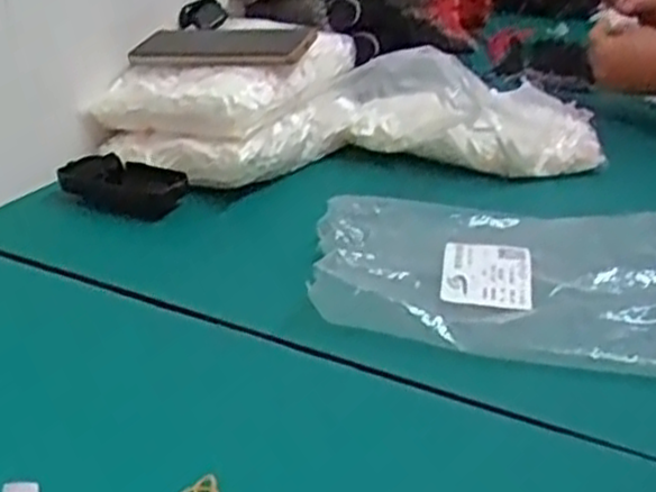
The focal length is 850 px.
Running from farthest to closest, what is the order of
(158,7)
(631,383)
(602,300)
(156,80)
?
1. (158,7)
2. (156,80)
3. (602,300)
4. (631,383)

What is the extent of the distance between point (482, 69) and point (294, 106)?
18.72 inches

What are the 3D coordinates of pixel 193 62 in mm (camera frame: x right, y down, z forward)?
(-126, -173, 795)

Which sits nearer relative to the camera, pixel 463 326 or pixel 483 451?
pixel 483 451

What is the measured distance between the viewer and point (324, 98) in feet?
2.691

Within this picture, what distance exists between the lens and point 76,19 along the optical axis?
0.793 m

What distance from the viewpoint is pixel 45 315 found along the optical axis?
589 mm

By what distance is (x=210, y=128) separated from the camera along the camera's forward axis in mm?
733

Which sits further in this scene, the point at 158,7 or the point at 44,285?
the point at 158,7

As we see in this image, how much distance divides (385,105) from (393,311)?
368mm

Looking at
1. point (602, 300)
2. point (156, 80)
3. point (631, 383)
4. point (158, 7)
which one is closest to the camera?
point (631, 383)

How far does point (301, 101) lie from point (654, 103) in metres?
0.478

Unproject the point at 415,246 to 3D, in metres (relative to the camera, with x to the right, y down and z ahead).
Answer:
(0.064, 0.000, 0.629)

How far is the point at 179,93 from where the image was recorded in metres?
0.756

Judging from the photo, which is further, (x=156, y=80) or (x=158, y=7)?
(x=158, y=7)

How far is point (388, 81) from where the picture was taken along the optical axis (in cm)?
77.2

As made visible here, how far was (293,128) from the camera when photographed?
30.36 inches

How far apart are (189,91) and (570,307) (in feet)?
1.259

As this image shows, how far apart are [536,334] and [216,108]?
345mm

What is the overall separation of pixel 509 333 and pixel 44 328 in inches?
12.33

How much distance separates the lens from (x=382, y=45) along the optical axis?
1.067 meters

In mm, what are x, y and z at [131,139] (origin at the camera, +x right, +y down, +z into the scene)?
(-183, -99, 788)

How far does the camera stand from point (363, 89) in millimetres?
798
